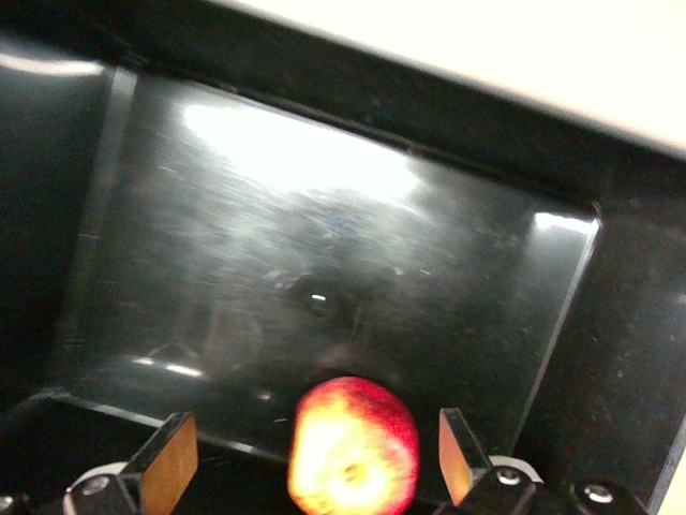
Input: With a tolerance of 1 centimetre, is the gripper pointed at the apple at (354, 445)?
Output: No
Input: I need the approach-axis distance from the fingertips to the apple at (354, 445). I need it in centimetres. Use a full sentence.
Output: Depth-wise, along the approach, the apple at (354, 445) lies in front of the fingers by 4.0 centimetres.
